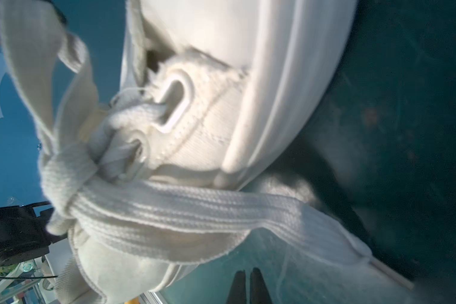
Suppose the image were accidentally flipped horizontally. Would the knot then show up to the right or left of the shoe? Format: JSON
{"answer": "right"}
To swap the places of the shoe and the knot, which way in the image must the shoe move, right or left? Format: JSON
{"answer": "left"}
